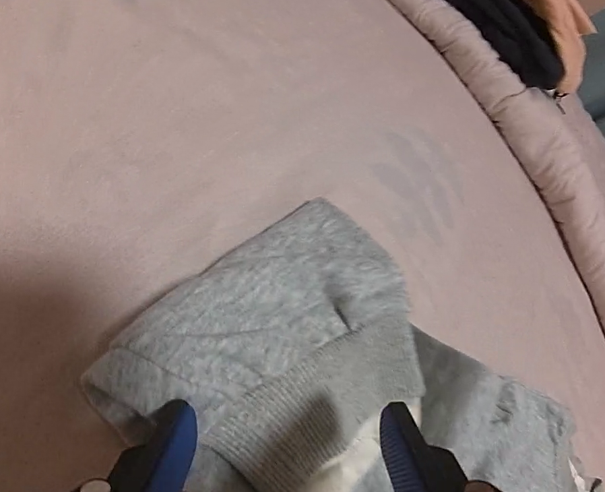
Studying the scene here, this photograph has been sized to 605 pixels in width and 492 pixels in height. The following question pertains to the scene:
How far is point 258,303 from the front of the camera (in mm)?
133

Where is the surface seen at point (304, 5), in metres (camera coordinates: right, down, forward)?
(0.002, -0.202, 0.303)

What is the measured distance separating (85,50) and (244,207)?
115mm

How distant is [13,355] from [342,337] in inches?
4.39

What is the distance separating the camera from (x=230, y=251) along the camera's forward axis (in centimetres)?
16.6

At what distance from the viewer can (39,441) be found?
0.309ft

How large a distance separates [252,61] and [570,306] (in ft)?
1.365

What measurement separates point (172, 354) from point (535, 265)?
0.373 meters

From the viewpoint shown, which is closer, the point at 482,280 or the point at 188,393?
the point at 188,393

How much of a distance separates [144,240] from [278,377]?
0.236ft

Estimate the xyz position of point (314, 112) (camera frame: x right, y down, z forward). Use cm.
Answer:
(0.7, -8.2, 24.4)

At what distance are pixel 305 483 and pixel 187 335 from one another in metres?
0.062

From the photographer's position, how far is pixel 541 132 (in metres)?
0.454

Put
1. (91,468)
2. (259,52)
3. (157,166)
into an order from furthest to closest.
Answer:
(259,52) > (157,166) > (91,468)

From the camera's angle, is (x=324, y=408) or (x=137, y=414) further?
(x=324, y=408)

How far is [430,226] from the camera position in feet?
0.870

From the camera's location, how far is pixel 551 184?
461mm

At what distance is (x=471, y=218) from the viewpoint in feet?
1.023

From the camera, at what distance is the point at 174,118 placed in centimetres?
18.4

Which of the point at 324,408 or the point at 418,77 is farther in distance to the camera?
the point at 418,77

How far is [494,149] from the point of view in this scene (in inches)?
16.98

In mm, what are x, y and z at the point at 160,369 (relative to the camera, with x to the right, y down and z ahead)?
(-40, 34, 107)

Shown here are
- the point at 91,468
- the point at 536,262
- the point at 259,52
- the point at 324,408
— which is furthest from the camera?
the point at 536,262
